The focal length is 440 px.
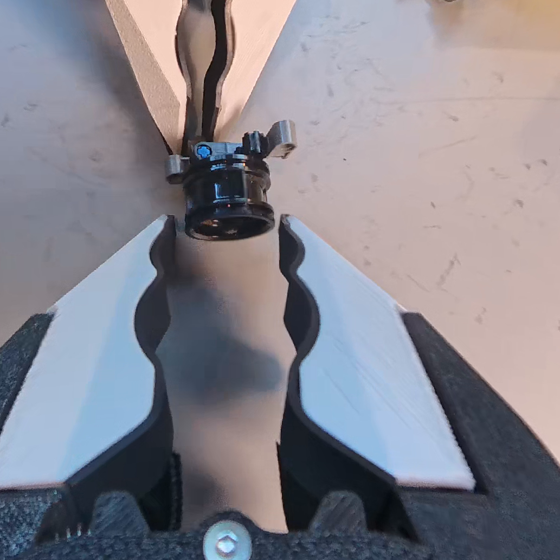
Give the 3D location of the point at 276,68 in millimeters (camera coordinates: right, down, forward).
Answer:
(-3, -90, 182)

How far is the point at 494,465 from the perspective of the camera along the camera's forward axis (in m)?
0.07

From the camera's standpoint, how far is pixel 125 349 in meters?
0.08

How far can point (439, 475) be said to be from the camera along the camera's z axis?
6.7 centimetres

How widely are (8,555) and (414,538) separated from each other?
0.05 m

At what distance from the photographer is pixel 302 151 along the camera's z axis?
178mm

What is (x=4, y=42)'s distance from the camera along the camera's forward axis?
0.486 feet

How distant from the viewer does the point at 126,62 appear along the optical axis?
0.530 ft

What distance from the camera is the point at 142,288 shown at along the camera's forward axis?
97 millimetres

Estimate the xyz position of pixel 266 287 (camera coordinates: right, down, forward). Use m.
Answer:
(-0.006, 0.002, 0.162)

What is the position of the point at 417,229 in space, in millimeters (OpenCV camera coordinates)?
(54, -22, 187)

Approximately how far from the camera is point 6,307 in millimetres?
133

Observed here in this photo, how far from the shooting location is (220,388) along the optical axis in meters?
0.15
